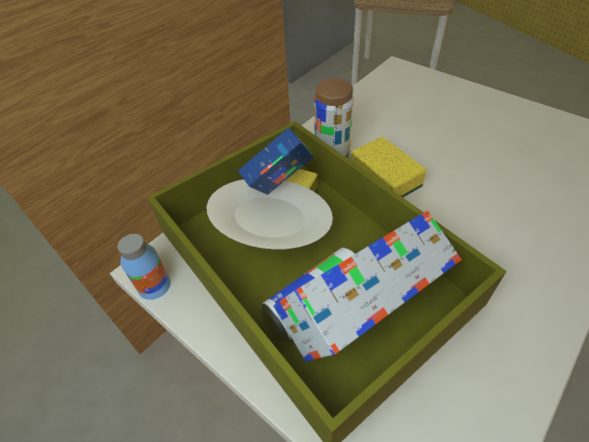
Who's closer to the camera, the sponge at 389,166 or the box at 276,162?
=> The box
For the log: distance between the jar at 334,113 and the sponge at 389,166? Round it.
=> Approximately 12 cm
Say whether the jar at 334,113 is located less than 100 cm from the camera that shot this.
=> Yes
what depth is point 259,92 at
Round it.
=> Approximately 115 cm
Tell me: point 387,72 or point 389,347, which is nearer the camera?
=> Point 389,347
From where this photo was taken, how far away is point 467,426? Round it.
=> Approximately 42 cm
